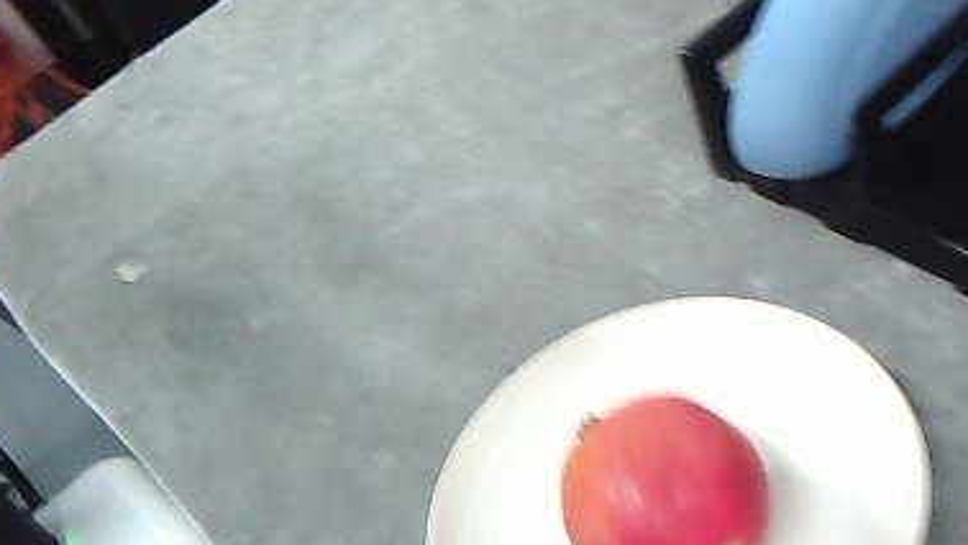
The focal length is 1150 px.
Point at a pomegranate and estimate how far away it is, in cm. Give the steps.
Pixel: (661, 479)
Endpoints: (562, 497), (766, 497)
Apparent size = 766 - 562 = 204 px
Physical size ~ 7.6 cm
Depth = focal length * physical size / apparent size = 1150 * 7.6 / 204 = 42.8 cm
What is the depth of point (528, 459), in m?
0.504
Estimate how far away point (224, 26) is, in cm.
85.8
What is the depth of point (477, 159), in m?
0.669
